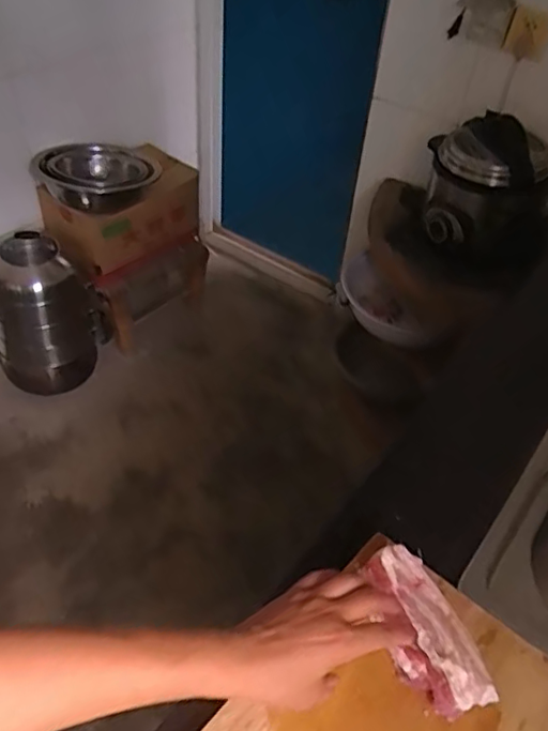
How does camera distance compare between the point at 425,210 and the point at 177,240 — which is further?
the point at 177,240

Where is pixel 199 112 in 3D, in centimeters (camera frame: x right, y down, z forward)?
(-29.9, -101.4, 244.6)

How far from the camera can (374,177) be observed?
174.4 centimetres

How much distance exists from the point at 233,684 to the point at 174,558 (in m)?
1.177

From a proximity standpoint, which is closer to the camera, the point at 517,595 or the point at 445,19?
the point at 517,595

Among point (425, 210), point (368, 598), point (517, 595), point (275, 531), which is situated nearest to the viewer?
point (368, 598)

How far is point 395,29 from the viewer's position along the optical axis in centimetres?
153.2

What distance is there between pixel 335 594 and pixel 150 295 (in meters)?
1.662

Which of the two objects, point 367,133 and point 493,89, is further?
point 367,133

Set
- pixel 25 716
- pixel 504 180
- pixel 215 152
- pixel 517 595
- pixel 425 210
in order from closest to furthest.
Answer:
pixel 25 716 → pixel 517 595 → pixel 504 180 → pixel 425 210 → pixel 215 152

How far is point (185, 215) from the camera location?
193.7 centimetres

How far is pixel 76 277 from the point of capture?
161.1 cm

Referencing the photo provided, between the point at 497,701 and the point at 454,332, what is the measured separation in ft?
3.672

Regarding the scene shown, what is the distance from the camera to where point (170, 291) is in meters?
2.096

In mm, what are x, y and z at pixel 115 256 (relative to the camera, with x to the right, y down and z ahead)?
(-461, -317, 1767)

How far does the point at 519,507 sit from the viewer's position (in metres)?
0.689

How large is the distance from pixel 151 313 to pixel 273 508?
2.660 ft

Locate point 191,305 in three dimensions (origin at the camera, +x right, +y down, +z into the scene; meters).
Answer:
(-0.275, -0.199, 2.022)

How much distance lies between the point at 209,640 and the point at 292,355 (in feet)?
4.683

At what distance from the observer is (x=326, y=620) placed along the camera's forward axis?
46.1cm

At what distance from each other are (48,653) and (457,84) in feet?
5.026

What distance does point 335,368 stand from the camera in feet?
5.741

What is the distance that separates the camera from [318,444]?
167.0 cm
